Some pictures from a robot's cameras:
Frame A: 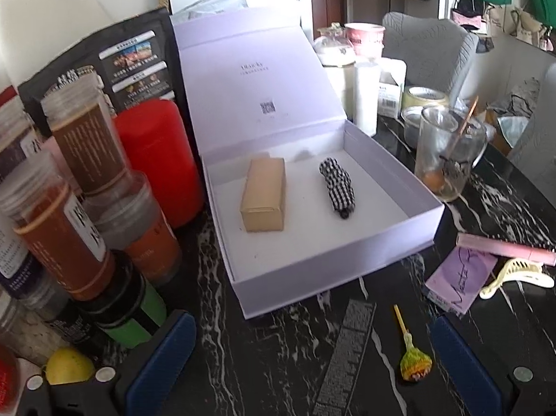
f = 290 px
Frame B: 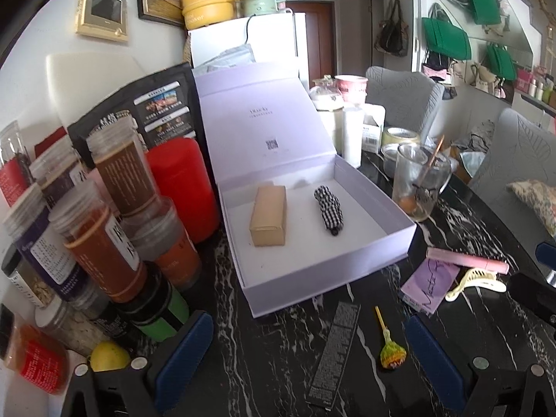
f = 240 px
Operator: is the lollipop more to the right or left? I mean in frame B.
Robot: right
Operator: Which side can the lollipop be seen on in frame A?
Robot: right
